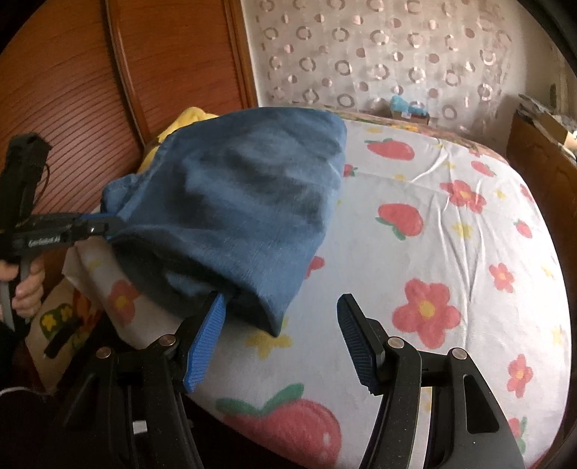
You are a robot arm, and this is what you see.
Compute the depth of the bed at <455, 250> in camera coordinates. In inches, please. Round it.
~7 inches
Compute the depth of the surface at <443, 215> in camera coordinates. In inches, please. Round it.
~8 inches
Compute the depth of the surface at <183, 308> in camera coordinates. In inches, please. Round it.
~6 inches
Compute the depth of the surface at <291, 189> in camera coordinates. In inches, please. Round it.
~7 inches
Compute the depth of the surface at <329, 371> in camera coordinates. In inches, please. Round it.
~5 inches
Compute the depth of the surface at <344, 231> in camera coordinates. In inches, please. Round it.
~8 inches
